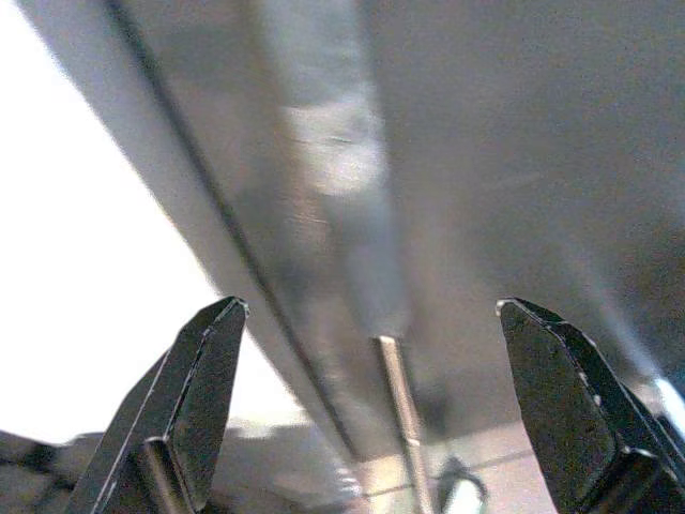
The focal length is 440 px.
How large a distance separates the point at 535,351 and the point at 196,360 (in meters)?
0.071

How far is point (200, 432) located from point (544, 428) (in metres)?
0.068

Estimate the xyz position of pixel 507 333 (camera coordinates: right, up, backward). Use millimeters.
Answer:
(41, -19, -112)

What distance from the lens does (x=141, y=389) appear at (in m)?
0.076

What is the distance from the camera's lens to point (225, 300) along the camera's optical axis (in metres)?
0.105

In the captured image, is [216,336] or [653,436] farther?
[216,336]

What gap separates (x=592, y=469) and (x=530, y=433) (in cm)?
2.3

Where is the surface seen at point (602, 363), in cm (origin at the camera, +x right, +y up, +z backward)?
(4.6, -1.9, -7.9)

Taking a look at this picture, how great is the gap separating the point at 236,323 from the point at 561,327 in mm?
73

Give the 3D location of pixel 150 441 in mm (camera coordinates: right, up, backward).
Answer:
(-30, -28, -66)

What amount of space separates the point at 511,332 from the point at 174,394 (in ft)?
0.260

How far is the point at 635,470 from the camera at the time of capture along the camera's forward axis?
0.065m

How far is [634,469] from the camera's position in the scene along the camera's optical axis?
65 millimetres

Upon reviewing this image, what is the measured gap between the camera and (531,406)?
0.096m

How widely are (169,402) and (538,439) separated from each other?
73mm

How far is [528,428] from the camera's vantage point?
96mm

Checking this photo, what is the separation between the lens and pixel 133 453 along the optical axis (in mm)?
65

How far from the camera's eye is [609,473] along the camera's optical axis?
69mm

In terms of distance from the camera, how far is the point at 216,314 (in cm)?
9.7
